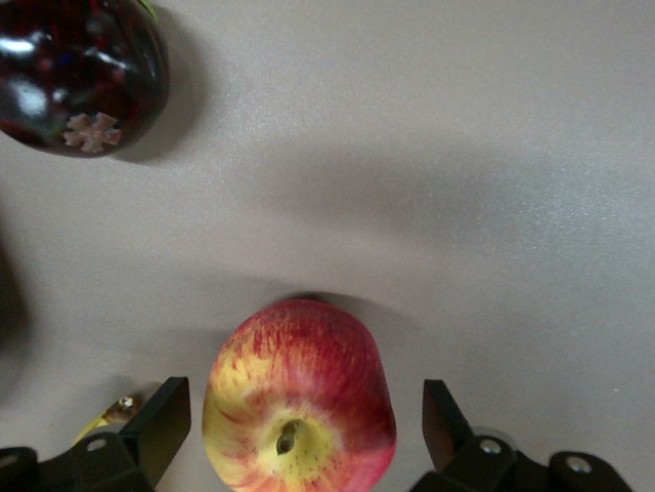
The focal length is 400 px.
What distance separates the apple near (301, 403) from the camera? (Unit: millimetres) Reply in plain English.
The estimated depth of the apple near (301, 403) from the camera is 124 millimetres.

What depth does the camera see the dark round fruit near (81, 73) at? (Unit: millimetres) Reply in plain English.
The dark round fruit near (81, 73) lies at roughly 116 millimetres from the camera.

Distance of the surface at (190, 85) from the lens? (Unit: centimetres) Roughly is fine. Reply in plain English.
The z-distance from the camera to the surface at (190, 85) is 16 centimetres.

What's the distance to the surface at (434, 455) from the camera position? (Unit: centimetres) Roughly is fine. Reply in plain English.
From the viewpoint of this photo, the surface at (434, 455) is 13 centimetres away.

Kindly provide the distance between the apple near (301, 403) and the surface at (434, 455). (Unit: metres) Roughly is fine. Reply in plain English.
From the apple near (301, 403) to the surface at (434, 455) it is 0.05 metres.

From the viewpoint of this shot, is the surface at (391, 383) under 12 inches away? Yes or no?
Yes.

